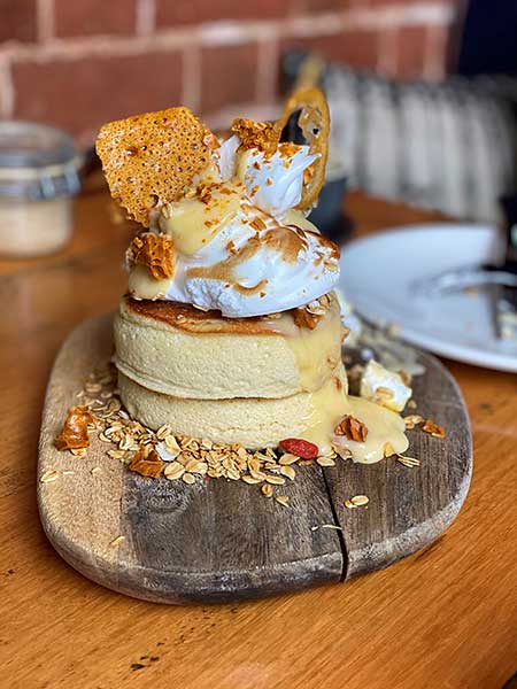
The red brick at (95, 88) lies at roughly 6.0 ft from the camera.
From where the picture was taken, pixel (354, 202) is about 5.9 ft away.
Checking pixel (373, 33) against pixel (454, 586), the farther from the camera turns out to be pixel (373, 33).
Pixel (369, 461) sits 3.4 ft from the camera.
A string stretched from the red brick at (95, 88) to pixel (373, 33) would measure 2.3 ft.
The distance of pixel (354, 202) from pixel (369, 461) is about 2.6 ft.
